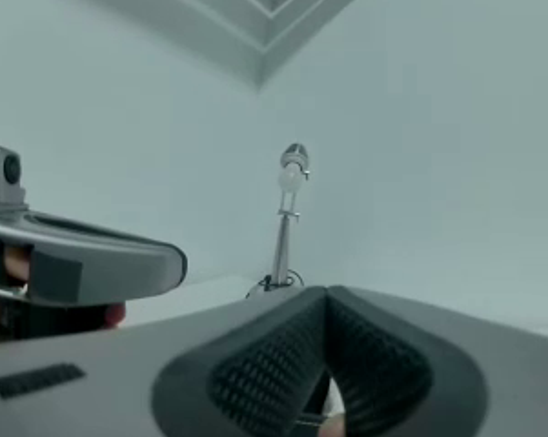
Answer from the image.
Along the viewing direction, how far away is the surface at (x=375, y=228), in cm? 71.8 centimeters
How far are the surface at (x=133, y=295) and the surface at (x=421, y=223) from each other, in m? 0.670 meters
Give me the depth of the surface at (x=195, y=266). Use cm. 87.6 centimeters
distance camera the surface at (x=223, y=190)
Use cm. 92.0 centimeters
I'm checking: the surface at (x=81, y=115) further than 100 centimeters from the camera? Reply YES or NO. NO
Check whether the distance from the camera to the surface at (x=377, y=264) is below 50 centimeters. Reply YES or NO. NO
